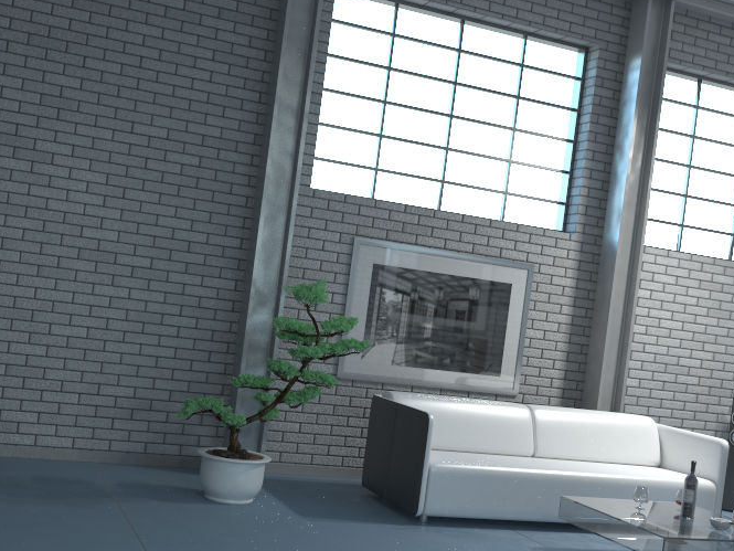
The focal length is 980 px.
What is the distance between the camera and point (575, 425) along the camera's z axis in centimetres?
681

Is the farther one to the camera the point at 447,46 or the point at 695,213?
the point at 695,213

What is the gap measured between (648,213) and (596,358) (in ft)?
4.71

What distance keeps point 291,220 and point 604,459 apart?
2.73 metres

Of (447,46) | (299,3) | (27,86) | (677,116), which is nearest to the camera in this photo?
(27,86)

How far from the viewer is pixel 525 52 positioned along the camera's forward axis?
772 centimetres

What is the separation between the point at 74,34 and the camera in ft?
20.5

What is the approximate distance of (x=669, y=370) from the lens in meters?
8.05

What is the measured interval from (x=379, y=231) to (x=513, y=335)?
1.35 m

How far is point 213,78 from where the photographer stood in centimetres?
658

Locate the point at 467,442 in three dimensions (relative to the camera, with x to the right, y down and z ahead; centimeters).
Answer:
(66, 110, 643)

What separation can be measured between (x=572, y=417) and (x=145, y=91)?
3646 millimetres

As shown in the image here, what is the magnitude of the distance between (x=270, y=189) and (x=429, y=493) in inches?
88.8

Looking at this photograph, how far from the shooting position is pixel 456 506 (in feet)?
18.9

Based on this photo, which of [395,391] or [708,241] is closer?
[395,391]

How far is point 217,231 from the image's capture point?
6.61m

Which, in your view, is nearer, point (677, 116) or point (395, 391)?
point (395, 391)

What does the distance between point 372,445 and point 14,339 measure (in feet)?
7.83

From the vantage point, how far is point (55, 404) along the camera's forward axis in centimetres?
622

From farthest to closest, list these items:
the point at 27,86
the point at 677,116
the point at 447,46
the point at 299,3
the point at 677,116
the point at 447,46
the point at 299,3
the point at 27,86

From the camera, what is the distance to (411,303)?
23.4 feet

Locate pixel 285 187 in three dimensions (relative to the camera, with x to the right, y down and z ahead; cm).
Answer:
(-55, -59, 656)

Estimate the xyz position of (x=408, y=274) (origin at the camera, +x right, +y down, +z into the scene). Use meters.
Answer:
(0.30, -0.01, 7.13)
